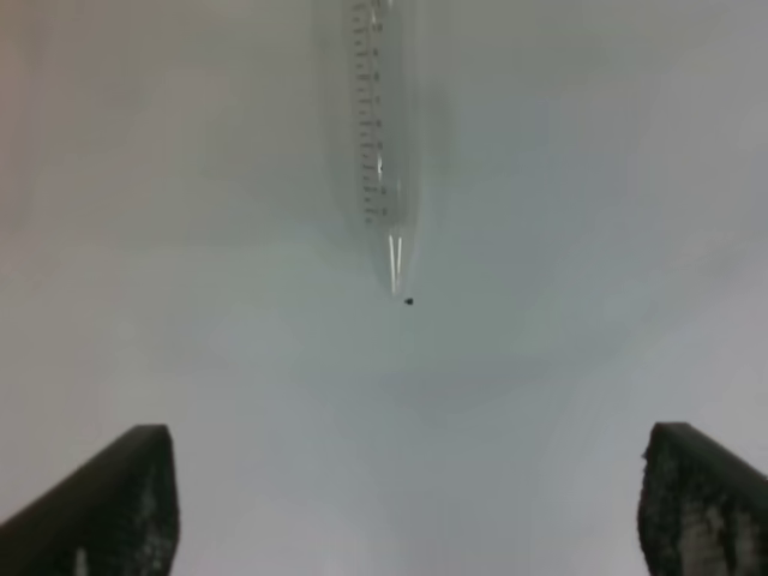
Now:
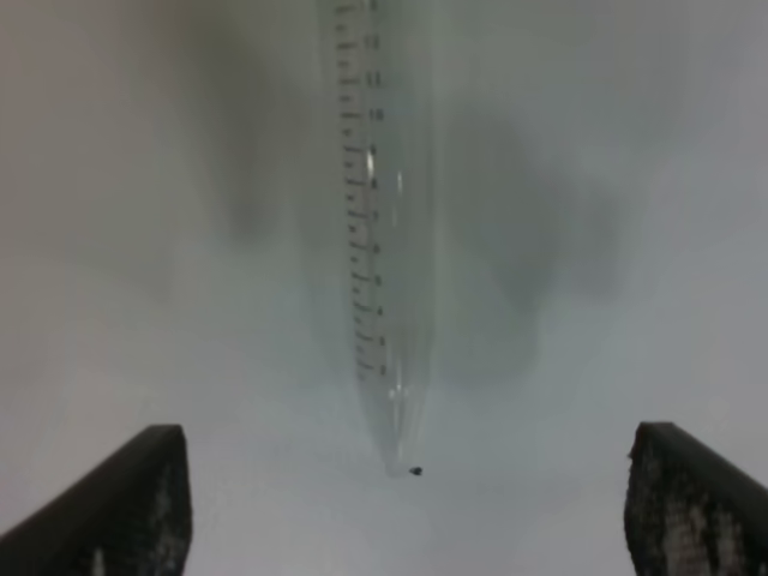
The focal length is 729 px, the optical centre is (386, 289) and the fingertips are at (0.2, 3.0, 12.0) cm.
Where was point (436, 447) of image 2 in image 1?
[429, 278]
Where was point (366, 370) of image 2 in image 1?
[371, 214]
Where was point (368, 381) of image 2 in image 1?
[372, 222]
